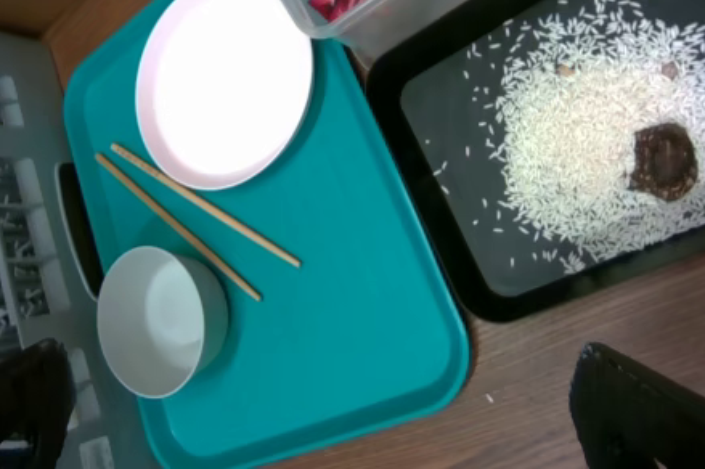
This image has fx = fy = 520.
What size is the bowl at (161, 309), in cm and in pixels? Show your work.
Real size ≈ 11.8 cm
Edges: (163, 251), (163, 397)
Size in pixels = 397 − 251 = 146 px
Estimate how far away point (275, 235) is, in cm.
42.4
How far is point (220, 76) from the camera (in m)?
0.46
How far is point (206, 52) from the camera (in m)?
0.47
